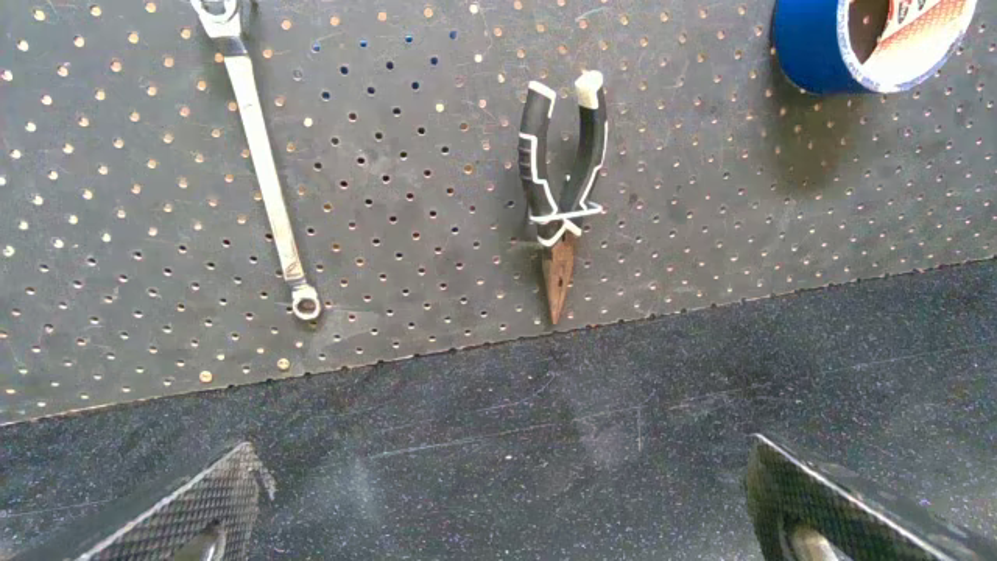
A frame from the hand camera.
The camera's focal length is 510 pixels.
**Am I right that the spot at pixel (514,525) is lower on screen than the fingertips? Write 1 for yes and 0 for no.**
1.

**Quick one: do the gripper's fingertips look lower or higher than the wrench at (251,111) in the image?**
The gripper's fingertips are lower in the image.

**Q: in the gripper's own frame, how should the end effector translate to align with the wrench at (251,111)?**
Just 14.5 cm to the left and 3.4 cm up.

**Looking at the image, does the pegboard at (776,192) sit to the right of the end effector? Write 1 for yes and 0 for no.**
1

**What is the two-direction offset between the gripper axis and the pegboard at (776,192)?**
The sideways and vertical offset from the gripper's axis to the pegboard at (776,192) is 19.0 cm to the right and 3.0 cm down.

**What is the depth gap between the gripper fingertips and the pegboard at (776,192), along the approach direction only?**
29.7 cm from the fingertips.

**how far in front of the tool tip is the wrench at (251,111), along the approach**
That'd be 21.1 cm.

